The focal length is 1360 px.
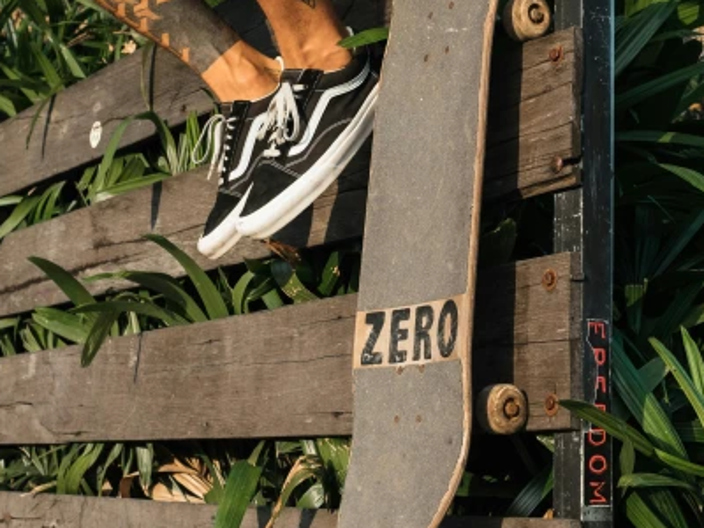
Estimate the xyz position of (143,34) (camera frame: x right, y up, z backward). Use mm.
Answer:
(-403, 445, -2647)

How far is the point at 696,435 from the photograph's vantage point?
1953mm

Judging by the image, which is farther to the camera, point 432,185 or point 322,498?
point 322,498

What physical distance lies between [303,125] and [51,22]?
2.07 meters

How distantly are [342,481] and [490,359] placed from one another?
57 cm

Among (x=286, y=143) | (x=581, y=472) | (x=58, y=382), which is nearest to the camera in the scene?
(x=581, y=472)

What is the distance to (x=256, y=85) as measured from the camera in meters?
2.45

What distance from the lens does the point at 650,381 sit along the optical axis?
200cm

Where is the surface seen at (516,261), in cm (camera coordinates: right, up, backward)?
(25, 0, -204)

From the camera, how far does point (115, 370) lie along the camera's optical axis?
3.01m

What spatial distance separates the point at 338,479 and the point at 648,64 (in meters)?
0.92

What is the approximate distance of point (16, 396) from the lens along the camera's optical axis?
3.46 meters

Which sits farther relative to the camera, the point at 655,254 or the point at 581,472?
the point at 655,254

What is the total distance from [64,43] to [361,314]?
212cm

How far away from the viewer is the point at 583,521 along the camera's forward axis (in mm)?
1805

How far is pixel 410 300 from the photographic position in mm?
1990

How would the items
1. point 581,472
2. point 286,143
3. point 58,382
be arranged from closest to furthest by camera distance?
point 581,472, point 286,143, point 58,382

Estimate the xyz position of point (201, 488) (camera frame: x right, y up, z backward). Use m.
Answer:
(-0.31, -0.47, -2.86)

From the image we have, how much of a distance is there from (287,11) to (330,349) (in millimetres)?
577

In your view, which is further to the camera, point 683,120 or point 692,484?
point 683,120

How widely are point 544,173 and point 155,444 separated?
137cm

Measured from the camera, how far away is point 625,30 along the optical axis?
2.33 m

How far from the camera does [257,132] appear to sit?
7.46ft
